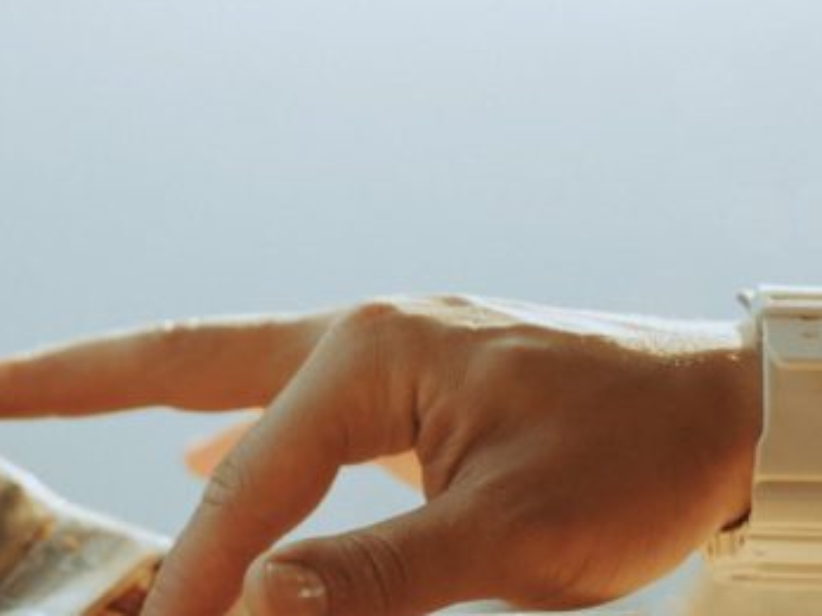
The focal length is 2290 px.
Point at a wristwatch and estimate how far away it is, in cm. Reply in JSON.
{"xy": [809, 449], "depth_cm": 52.4}
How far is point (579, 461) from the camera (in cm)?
51.2
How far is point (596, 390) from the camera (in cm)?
51.7
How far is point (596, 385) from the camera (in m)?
0.517
